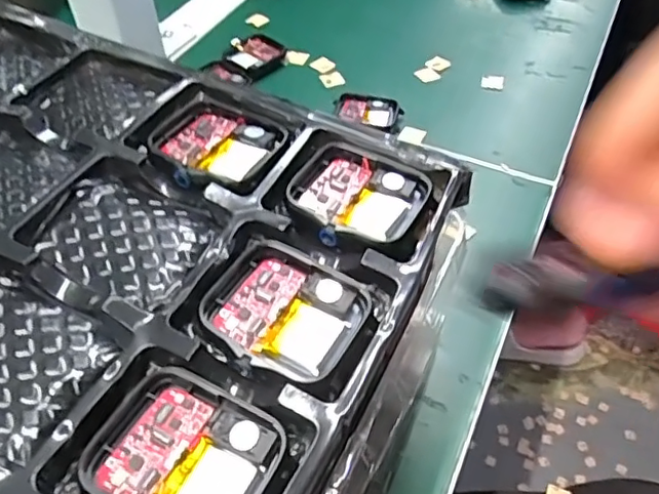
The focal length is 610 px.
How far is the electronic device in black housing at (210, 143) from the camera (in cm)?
21.9
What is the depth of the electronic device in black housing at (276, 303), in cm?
17.6
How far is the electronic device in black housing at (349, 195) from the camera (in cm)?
20.7
